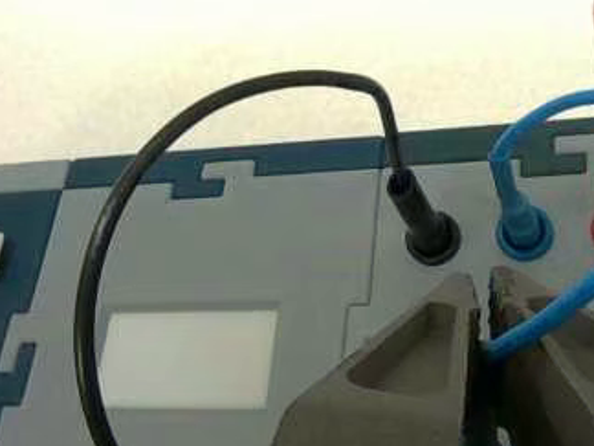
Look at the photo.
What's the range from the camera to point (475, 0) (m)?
0.322
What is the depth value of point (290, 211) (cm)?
21.5
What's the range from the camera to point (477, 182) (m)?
0.196
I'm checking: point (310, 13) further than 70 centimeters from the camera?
no
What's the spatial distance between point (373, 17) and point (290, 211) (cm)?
15.7
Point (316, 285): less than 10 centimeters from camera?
no
